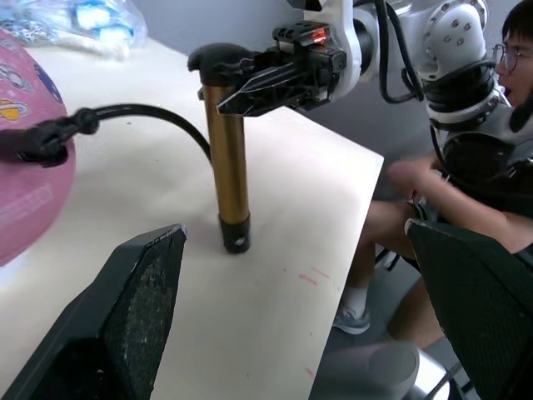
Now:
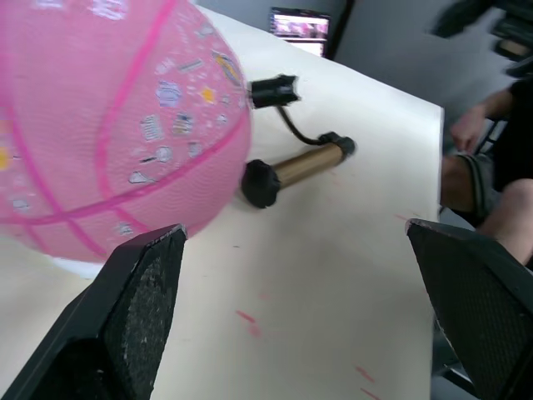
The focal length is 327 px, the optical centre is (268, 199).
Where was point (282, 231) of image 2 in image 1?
hidden
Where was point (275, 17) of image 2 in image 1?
hidden
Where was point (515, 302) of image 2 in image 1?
on the gripper
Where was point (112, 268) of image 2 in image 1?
on the gripper
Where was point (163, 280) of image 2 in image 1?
on the gripper
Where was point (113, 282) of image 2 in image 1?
on the gripper
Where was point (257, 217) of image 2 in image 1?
hidden
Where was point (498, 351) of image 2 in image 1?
on the gripper
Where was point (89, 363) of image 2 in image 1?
on the gripper
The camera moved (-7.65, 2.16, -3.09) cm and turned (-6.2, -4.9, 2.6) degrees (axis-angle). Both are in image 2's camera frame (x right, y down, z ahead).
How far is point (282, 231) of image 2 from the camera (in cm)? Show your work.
In image 1: hidden, so can't triangulate
Estimated depth ≈ 28.9 cm
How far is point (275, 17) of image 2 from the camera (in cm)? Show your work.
In image 1: hidden, so can't triangulate
Estimated depth ≈ 104.2 cm
